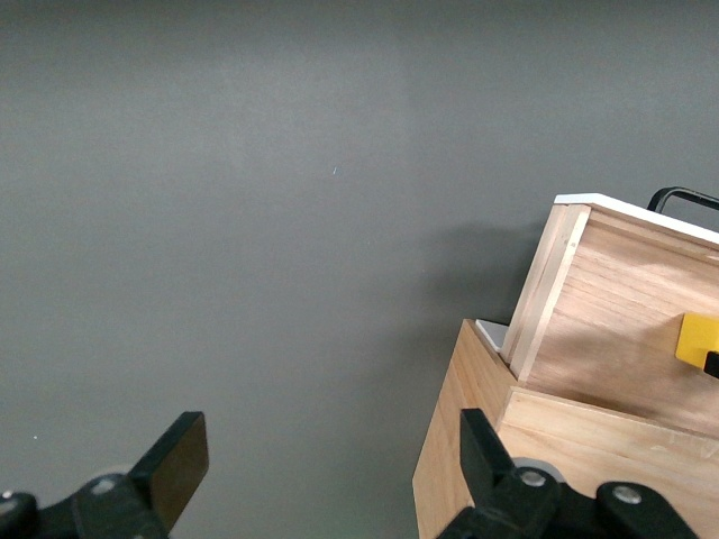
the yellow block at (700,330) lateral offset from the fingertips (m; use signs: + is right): 0.344
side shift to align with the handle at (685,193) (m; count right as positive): 0.308
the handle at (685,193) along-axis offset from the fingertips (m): 0.246
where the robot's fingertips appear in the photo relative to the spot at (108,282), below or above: below
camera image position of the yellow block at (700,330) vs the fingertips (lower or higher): higher
